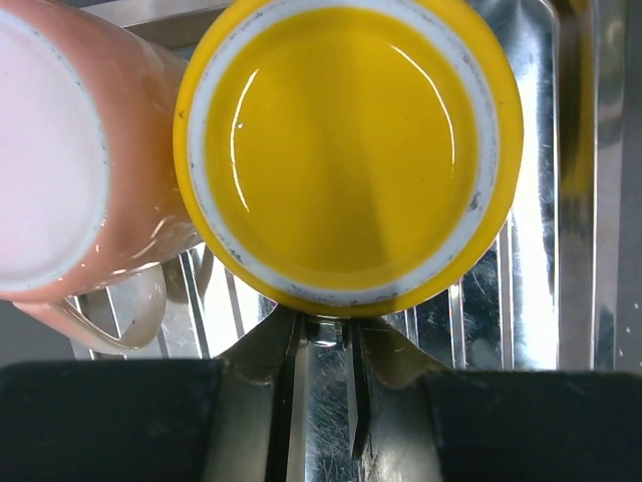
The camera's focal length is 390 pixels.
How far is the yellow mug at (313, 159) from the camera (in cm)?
8.9
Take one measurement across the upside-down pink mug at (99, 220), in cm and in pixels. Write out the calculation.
Physical span ≈ 11.0 cm
Edges: (99, 19), (99, 349)
Span in the image = 349 − 19 = 330 px
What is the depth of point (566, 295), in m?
0.18
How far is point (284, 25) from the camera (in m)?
0.09
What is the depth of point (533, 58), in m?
0.16
